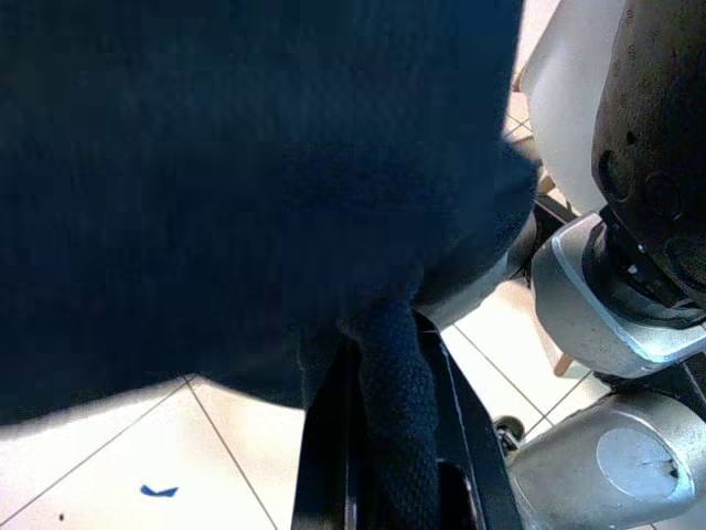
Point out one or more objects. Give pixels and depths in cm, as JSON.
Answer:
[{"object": "cloth", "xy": [398, 419], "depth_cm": 6.5}]

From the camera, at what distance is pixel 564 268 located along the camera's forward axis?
0.792 ft

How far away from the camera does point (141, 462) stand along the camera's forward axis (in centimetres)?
84.1

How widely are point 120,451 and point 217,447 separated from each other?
0.187 meters

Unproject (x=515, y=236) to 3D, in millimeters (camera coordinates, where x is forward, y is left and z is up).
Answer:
(112, -41, 7)

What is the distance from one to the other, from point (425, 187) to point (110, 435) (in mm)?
989

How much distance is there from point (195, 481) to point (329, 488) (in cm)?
89.4

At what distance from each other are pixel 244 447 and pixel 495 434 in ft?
2.844

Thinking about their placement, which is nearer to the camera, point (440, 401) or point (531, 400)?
point (440, 401)

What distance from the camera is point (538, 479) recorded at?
1.071ft

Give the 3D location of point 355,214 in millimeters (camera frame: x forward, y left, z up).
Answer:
(61, 0, 7)

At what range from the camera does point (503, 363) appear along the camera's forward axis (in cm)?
88.8

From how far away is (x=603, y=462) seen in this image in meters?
0.280

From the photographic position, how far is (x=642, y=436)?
0.864ft

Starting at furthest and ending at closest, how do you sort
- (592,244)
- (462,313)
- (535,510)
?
(535,510) → (592,244) → (462,313)

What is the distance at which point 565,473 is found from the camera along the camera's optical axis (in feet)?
0.998

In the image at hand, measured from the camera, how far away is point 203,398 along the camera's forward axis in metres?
0.878

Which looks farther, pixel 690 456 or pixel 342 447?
pixel 690 456
